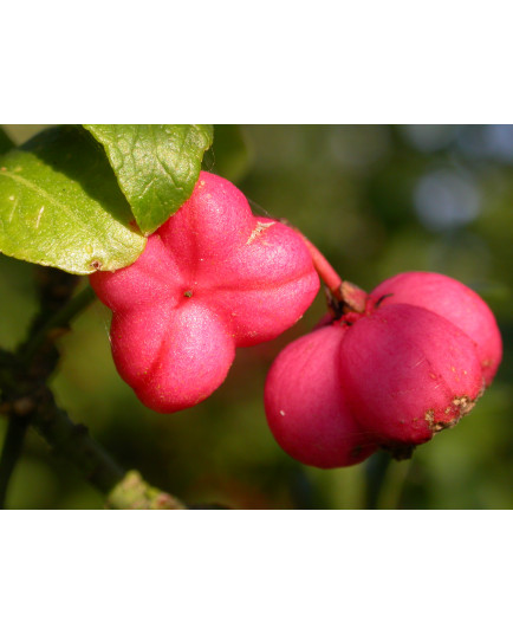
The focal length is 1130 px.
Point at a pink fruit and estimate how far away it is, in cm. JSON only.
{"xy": [202, 295], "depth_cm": 6.2}
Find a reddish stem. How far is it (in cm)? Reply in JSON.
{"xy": [336, 283], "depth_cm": 6.9}
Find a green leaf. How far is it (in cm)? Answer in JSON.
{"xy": [154, 166], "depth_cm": 5.9}
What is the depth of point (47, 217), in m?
0.061
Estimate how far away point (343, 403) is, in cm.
6.5
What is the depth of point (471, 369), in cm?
6.3
